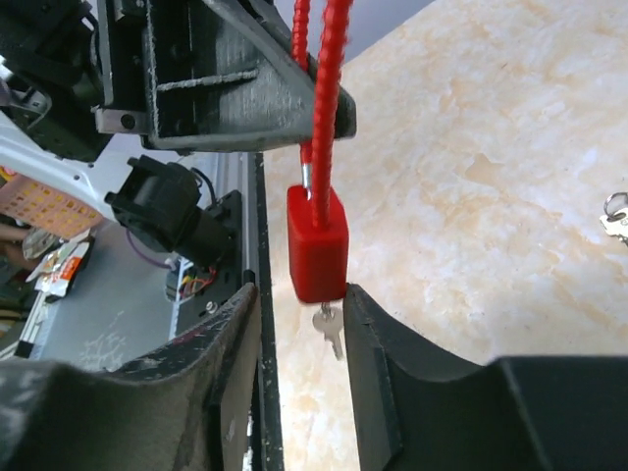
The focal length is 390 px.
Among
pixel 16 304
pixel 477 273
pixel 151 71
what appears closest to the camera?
pixel 151 71

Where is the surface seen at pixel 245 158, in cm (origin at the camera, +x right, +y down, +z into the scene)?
(-10.8, -12.7, 60.9)

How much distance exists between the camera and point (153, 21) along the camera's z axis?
14.8cm

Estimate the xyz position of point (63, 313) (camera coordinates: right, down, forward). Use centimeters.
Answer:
(-45.4, 13.6, 68.9)

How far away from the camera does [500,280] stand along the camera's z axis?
0.935 ft

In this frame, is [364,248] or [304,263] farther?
[364,248]

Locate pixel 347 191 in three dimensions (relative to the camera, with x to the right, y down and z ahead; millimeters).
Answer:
(38, -53, 434)

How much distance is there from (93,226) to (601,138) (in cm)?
85.9

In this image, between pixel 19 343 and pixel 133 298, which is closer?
pixel 133 298

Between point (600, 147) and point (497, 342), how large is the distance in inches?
6.77

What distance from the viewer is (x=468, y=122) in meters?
0.382

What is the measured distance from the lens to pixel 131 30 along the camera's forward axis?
0.157 m

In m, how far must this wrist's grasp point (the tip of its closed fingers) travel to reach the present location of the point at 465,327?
0.182

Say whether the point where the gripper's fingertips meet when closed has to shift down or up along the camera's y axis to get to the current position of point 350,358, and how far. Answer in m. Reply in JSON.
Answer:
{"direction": "down", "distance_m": 0.018}

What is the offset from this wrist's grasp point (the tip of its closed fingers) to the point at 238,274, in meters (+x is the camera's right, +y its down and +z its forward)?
(-0.086, 0.022, 0.310)

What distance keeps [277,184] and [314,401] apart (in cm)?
29.5

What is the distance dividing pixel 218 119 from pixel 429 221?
0.246 meters

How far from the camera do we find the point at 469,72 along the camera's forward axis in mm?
419

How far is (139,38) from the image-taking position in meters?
0.159

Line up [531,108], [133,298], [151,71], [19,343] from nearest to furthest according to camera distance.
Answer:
[151,71] < [531,108] < [133,298] < [19,343]

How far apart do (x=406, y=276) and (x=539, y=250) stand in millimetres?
103

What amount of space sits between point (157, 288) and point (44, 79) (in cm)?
36.6

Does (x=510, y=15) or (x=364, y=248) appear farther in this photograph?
(x=510, y=15)

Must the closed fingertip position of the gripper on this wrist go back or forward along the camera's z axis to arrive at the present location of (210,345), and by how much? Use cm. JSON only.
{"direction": "back", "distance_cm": 6.3}

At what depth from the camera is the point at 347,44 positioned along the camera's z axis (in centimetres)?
62.8

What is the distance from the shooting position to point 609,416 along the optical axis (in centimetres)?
3.2

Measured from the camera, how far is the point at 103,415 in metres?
0.040
